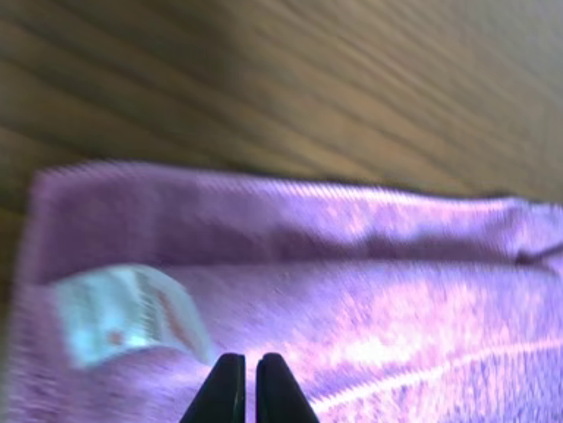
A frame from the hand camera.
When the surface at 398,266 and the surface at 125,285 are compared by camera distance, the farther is the surface at 398,266.
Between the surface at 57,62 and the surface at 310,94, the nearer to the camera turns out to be the surface at 57,62.
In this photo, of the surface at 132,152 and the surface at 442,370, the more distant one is the surface at 442,370.
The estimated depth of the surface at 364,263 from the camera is 17.4 cm.
